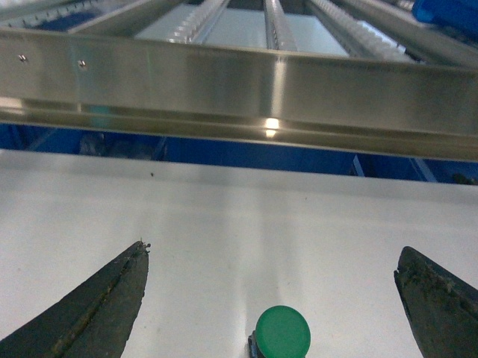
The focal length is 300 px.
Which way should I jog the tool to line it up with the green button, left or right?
right
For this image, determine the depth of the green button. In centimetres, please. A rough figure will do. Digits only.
20
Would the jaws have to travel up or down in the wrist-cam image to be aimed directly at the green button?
down
